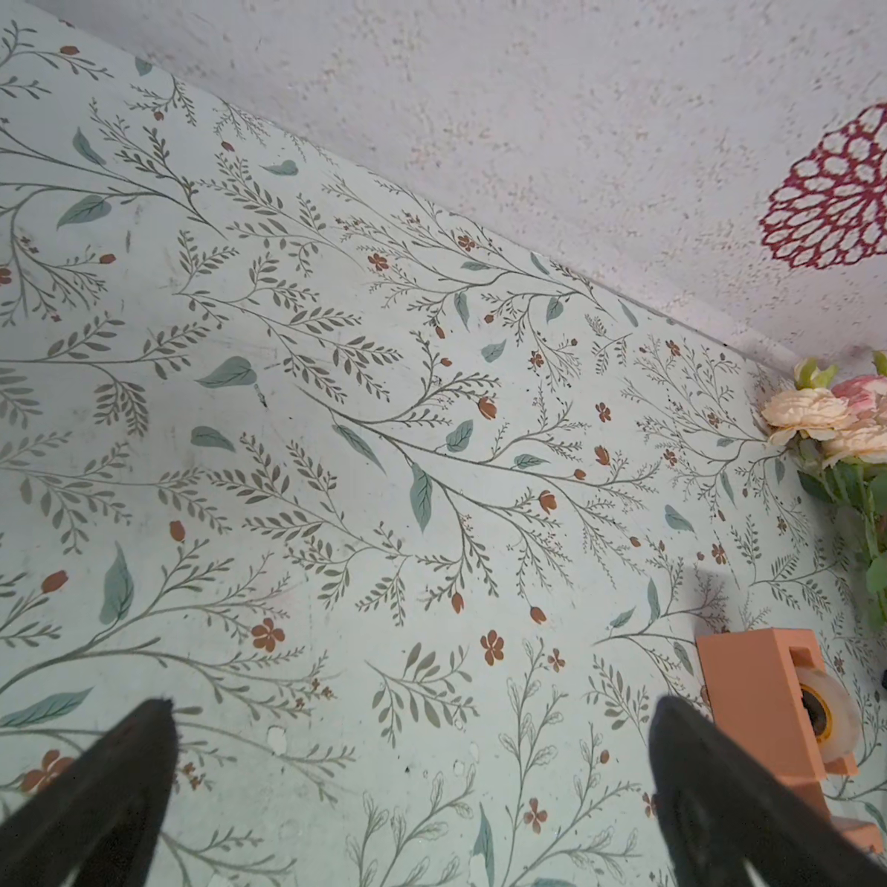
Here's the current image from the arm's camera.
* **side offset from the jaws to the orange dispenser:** right 20.9 centimeters
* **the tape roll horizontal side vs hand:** right
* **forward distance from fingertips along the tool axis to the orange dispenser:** 16.2 centimeters
